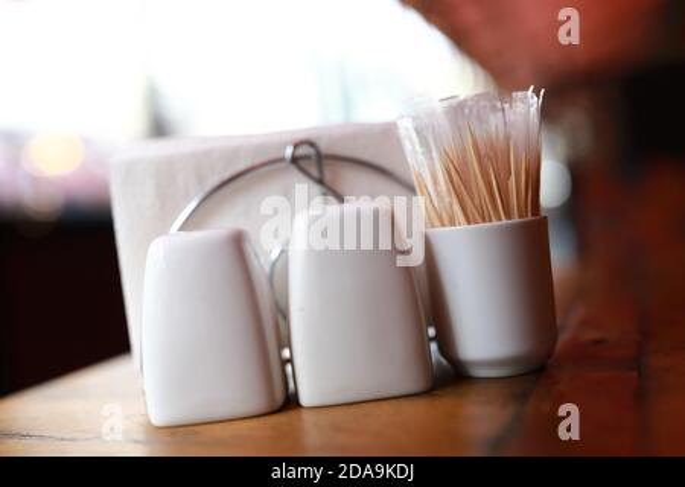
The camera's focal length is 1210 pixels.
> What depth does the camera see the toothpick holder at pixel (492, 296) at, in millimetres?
~454 mm
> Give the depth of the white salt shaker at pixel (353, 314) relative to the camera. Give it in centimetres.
~44 cm
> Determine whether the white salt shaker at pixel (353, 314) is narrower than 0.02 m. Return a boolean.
false
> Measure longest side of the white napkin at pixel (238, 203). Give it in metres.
~0.12 m
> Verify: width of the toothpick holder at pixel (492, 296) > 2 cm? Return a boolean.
true
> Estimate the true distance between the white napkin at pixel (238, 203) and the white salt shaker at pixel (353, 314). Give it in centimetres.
~9 cm
